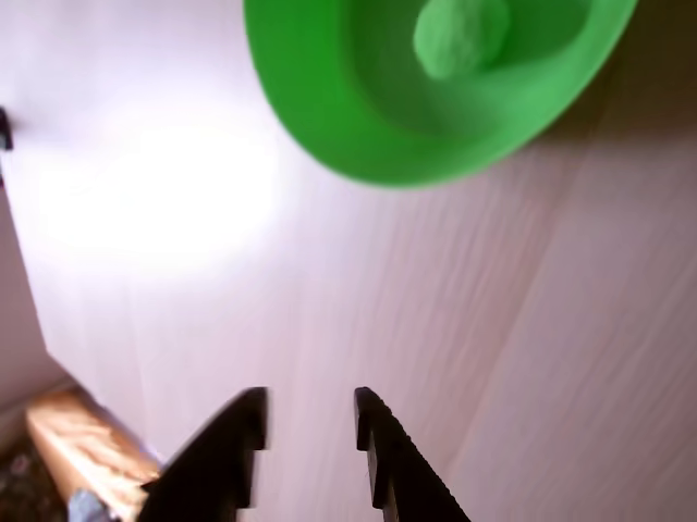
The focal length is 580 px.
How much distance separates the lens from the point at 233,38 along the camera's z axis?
0.321m

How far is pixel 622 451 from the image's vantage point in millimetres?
264

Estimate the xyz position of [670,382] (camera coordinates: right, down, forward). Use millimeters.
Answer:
(134, 56, 238)

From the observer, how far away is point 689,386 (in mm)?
233

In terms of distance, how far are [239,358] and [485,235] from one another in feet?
0.816

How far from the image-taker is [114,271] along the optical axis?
534mm

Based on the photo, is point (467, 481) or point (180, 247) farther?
point (180, 247)

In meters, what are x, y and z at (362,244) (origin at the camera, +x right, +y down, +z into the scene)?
(0.009, -0.002, 0.320)

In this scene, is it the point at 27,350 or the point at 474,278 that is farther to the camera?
the point at 27,350

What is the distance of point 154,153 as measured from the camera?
1.372 feet

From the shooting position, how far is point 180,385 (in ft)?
1.744

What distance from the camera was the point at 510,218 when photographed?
257mm

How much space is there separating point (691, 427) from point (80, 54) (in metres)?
0.450

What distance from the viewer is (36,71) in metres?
0.484

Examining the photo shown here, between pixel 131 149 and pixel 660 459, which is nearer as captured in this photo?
pixel 660 459

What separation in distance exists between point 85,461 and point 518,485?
52.61 inches

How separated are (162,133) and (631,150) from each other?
0.302m
